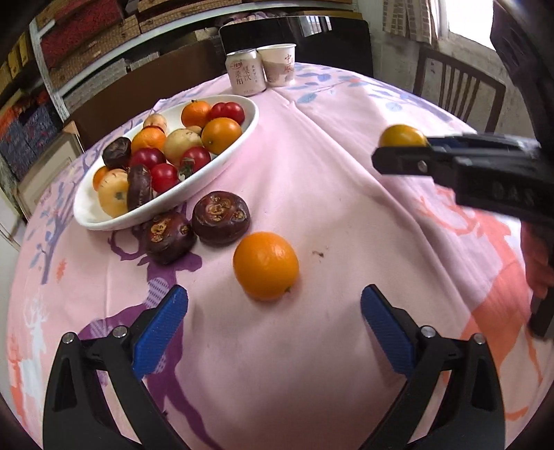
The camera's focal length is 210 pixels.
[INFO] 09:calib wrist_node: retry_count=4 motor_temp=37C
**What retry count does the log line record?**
4

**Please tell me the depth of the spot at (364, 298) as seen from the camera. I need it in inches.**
~4.1 inches

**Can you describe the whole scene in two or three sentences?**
A table covered with a pink patterned cloth holds a white dish full of round, fruit-like items, with two dark brown round items and an orange one lying on the cloth. Two cans or cups stand towards the back, near a dark chair and some shelves. Black gripper fingers with blue pads reach in from the bottom, and another black gripper arm comes in from the right.

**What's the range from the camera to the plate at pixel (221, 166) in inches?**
~6.4 inches

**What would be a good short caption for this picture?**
Robot gripper reaching towards an orange fruit on a table

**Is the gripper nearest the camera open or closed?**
It is open.

